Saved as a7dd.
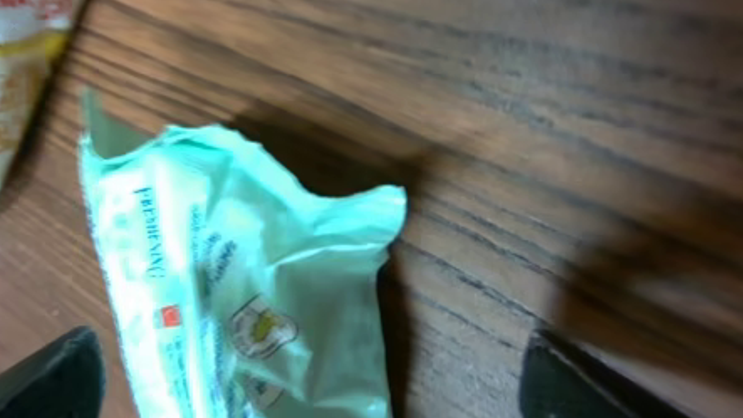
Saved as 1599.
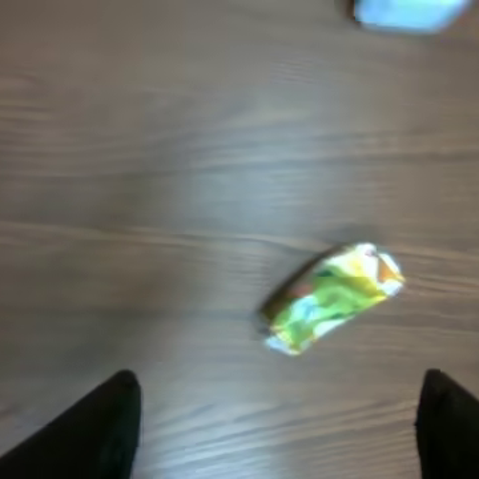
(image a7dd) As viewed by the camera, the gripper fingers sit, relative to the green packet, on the right.
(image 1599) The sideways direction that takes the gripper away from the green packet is left.
